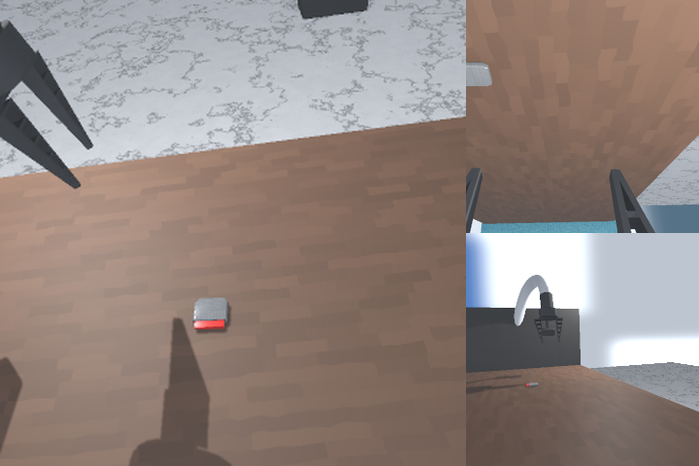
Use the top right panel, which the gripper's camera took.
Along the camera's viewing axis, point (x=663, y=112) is 0.426 meters out.
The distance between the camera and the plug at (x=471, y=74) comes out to 0.302 meters.
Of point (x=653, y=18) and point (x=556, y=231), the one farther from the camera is point (x=556, y=231).
